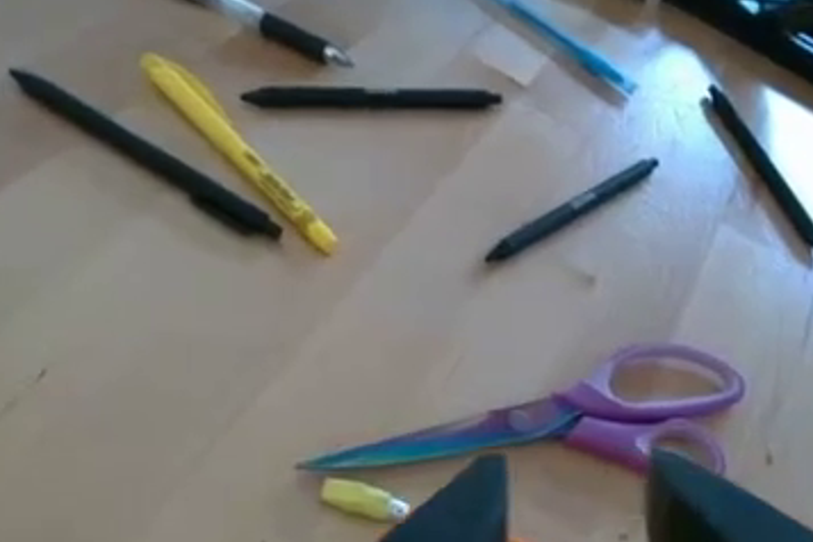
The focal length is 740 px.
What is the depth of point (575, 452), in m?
0.318
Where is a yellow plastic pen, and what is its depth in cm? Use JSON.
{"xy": [176, 83], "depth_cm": 35.3}
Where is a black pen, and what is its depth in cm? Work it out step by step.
Location: (228, 208)
Edges: (15, 78), (277, 238)
Size in pixels = √((277 − 15)² + (238 − 78)²) = 307 px
Real size ≈ 14.2 cm
Depth = focal length × real size / size in pixels = 740 × 14.2 / 307 = 34.2 cm
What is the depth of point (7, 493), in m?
0.242
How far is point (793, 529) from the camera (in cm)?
7.6
